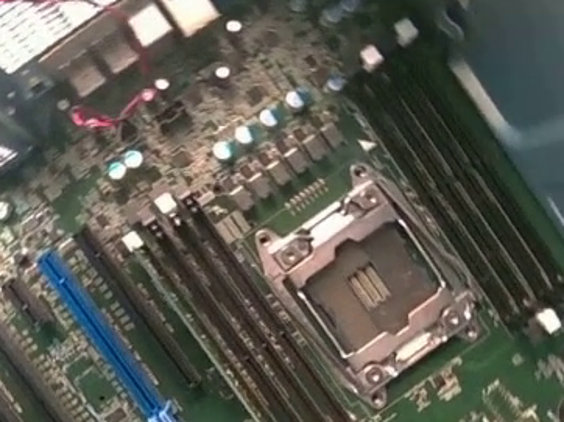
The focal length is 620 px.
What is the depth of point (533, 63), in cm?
24.6
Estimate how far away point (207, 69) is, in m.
0.289
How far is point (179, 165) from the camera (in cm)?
29.3
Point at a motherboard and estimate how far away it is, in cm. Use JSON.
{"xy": [287, 274], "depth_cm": 29.0}
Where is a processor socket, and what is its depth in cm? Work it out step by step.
Location: (370, 274)
Endpoints: (321, 212), (424, 355)
Size in the image = √((424 − 321)² + (355 − 212)²) = 176 px
Physical size ≈ 8.5 cm
Depth = focal length × physical size ÷ size in the image = 620 × 8.5 ÷ 176 = 29.9 cm
